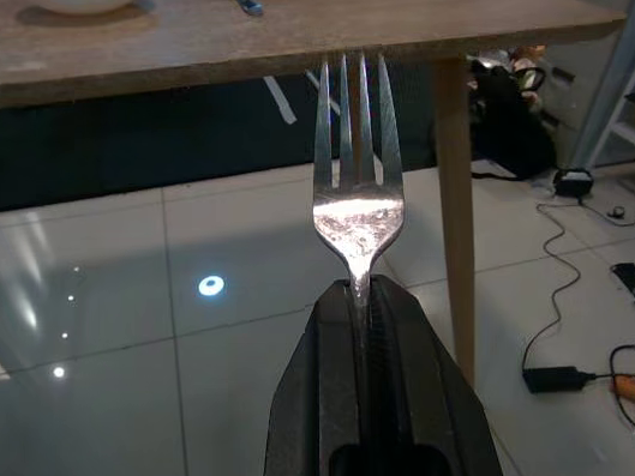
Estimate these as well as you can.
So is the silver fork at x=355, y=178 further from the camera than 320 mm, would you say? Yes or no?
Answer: No
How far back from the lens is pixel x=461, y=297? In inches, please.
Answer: About 32.4 in
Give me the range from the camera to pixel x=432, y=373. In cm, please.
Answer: About 7.7 cm
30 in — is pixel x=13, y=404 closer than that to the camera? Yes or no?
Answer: No
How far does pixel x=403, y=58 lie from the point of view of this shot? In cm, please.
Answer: About 48.3 cm
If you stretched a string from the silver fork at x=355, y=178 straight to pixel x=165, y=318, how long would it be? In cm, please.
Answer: About 106.7 cm
